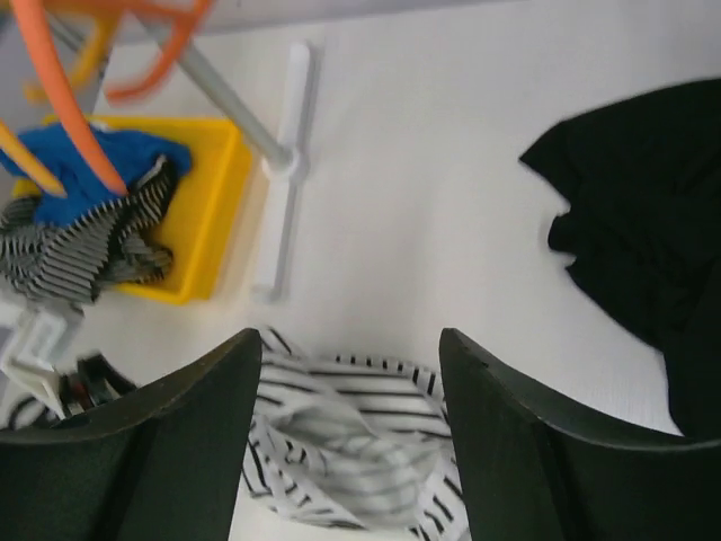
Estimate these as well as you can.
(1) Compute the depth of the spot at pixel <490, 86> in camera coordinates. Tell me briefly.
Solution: Measured from the camera, the spot at pixel <490, 86> is 21.3 in away.
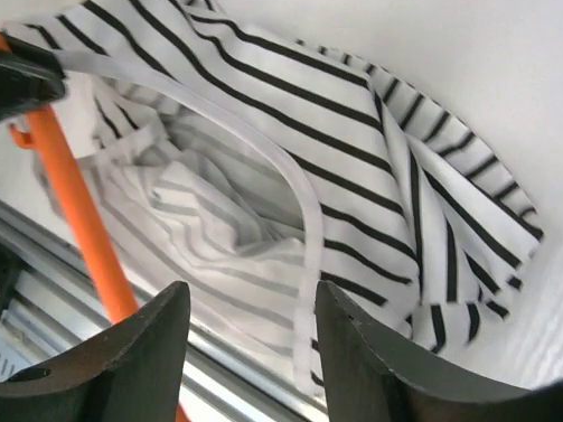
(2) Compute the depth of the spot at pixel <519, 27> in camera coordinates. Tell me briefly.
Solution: Measured from the camera, the spot at pixel <519, 27> is 10.2 in away.
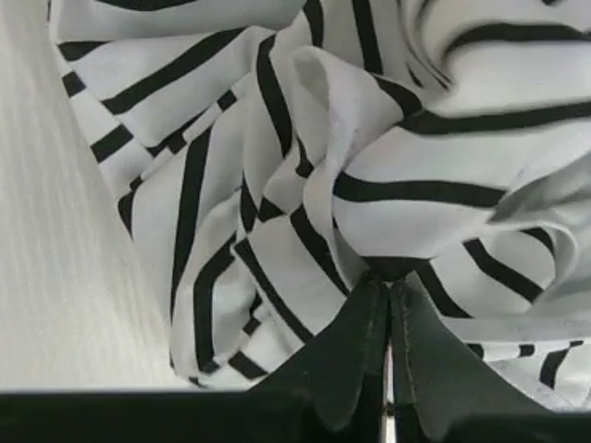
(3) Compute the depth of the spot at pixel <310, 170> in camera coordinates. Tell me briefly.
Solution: Measured from the camera, the spot at pixel <310, 170> is 6.2 in away.
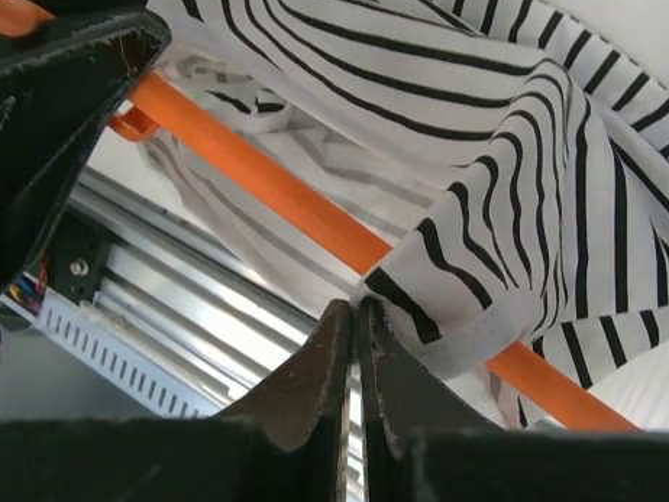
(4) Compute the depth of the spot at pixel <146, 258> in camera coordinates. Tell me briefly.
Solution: Measured from the camera, the spot at pixel <146, 258> is 17.6 in away.
